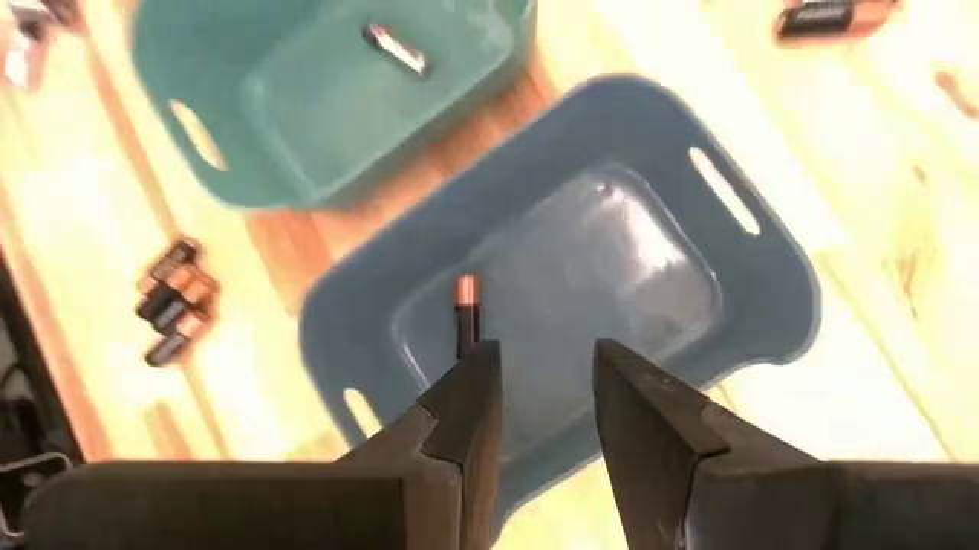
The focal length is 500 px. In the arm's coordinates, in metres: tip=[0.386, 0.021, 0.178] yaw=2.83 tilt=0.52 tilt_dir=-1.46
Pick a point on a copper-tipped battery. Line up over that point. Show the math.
Copper-tipped battery: at (375, 32)
Going straight down, the gripper lands at: (587, 348)
Offset right in the image: about -0.125 m
Offset up in the image: about 0.191 m
Image right, in the arm's axes = (cos(yaw), sin(yaw)) = (cos(2.83), sin(2.83)) = (-0.952, 0.307)
Image up, in the arm's axes = (-sin(yaw), cos(yaw)) = (-0.307, -0.952)
Move = offset right * image right + offset up * image up = -0.125 * (-0.952, 0.307) + 0.191 * (-0.307, -0.952) = (0.060, -0.220) m
Target = tip + move = (0.386, 0.021) + (0.060, -0.220) = (0.446, -0.199) m
Distance to move = sqrt(0.060^2 + (-0.220)^2) = 0.228 m
Already lined up (within 0.02 m)? 0.228 >= 0.02, so no
